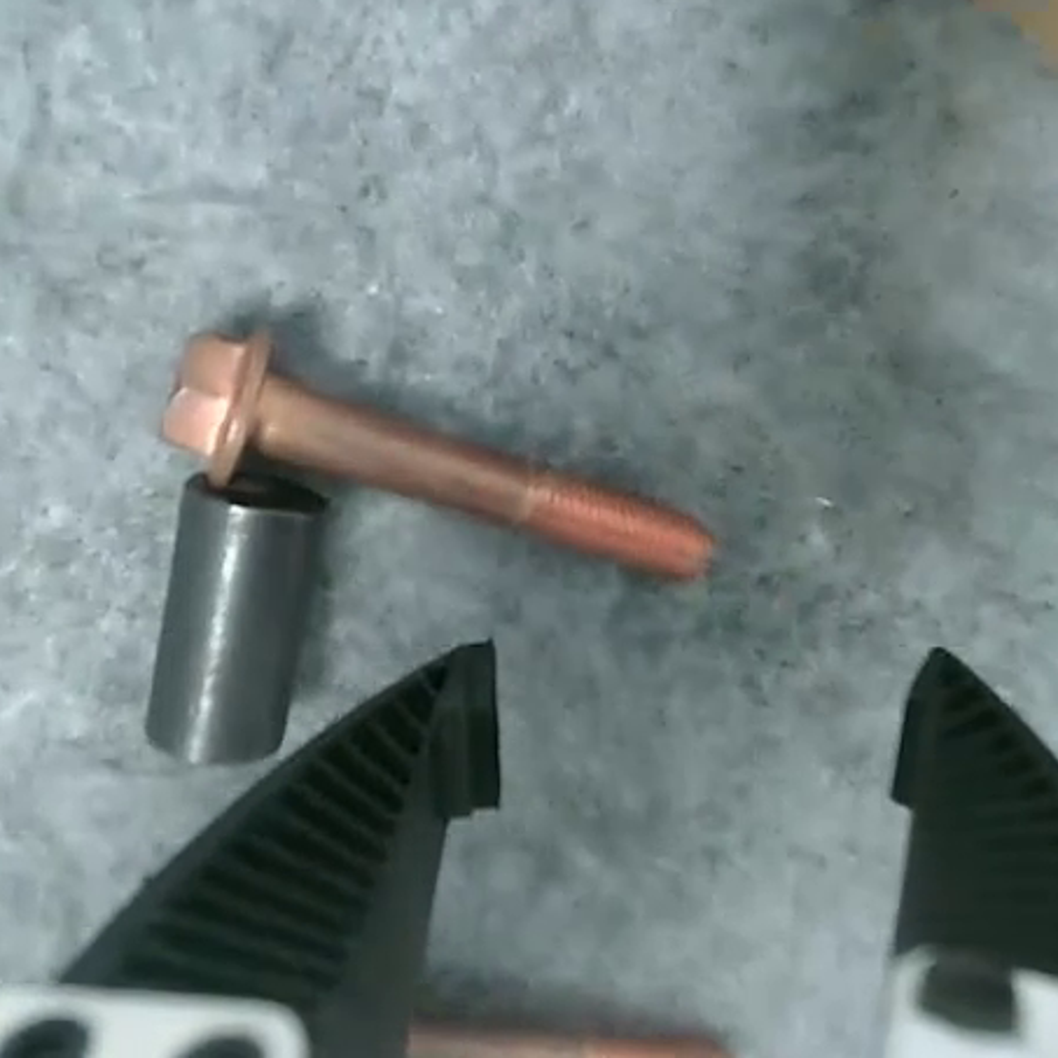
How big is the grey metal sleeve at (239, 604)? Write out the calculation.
Actual span ≈ 3.6 cm
Endpoints: (214, 763), (260, 477)
Span in pixels = sqrt((260 - 214)^2 + (763 - 477)^2) = 290 px
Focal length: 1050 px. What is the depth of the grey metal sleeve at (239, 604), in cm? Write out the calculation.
Distance from the camera = focal length * actual span / span in pixels = 1050 * 3.6 / 290 = 13.0 cm
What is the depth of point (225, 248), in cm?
13.5
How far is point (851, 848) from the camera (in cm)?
17.6
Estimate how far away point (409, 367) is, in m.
0.14
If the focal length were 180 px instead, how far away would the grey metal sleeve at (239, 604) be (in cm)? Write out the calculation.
Distance from the camera = focal length * actual span / span in pixels = 180 * 3.6 / 290 = 2.2 cm
